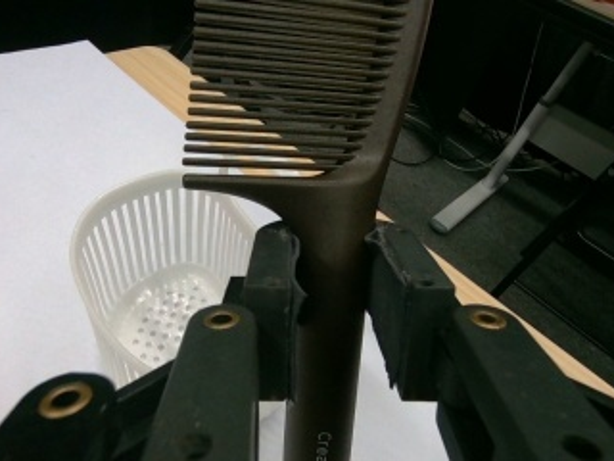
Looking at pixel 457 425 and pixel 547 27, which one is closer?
pixel 457 425

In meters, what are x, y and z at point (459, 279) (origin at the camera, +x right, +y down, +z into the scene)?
(0.144, 0.046, 0.397)

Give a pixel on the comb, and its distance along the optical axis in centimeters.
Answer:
[313,95], 8.3 centimeters

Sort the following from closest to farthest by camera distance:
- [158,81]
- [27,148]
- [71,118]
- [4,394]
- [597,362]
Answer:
1. [4,394]
2. [27,148]
3. [71,118]
4. [158,81]
5. [597,362]

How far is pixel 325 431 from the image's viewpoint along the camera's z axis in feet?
0.313

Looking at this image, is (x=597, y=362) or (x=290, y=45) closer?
(x=290, y=45)

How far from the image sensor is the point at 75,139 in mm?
381

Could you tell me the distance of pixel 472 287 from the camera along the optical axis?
1.302 ft

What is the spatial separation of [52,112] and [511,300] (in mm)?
1275

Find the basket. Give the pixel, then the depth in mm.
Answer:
(158, 267), 284 mm

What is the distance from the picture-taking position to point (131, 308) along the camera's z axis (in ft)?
0.902

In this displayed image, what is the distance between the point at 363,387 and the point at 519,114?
1.615m

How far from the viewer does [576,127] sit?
1.327 m

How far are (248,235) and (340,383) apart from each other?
15.9cm

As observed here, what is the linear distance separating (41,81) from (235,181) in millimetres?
455

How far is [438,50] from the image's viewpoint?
1.534 m

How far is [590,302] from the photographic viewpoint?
1336mm

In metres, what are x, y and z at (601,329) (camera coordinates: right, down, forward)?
(0.890, 0.299, 1.274)

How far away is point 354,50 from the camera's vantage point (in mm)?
83
